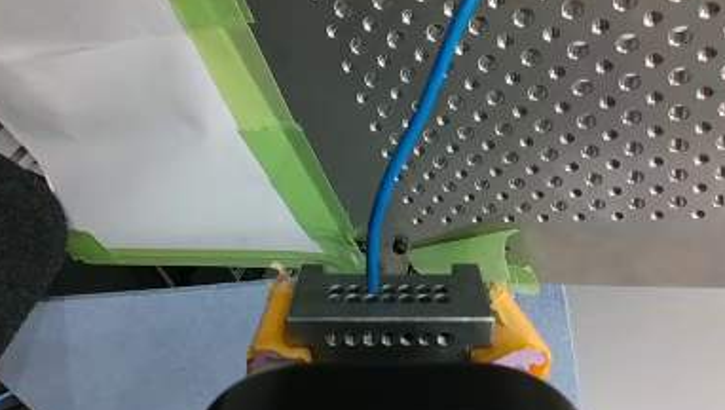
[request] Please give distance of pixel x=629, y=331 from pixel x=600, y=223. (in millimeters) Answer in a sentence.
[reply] Measured in 3D, the distance from pixel x=629, y=331 to pixel x=600, y=223 is 153 mm.
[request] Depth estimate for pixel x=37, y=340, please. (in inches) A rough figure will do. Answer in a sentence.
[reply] Relative to the camera, pixel x=37, y=340 sits at a depth of 23 in.
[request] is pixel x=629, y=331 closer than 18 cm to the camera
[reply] Nope
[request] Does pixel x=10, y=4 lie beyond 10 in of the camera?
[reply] Yep
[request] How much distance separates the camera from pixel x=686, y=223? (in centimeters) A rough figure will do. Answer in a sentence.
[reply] Looking through the camera, pixel x=686, y=223 is about 31 cm away.
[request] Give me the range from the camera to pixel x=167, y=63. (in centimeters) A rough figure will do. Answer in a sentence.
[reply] The camera sees pixel x=167, y=63 at a depth of 34 cm.
